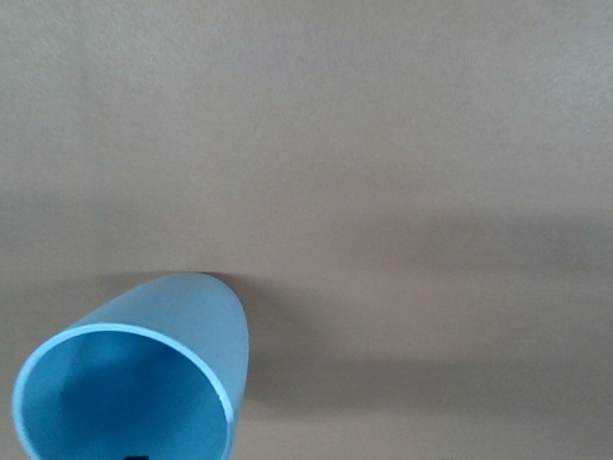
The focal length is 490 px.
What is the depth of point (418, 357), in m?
0.281
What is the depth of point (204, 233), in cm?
25.8
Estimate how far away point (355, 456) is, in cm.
30.2
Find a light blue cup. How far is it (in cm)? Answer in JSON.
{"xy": [143, 378], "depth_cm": 25.0}
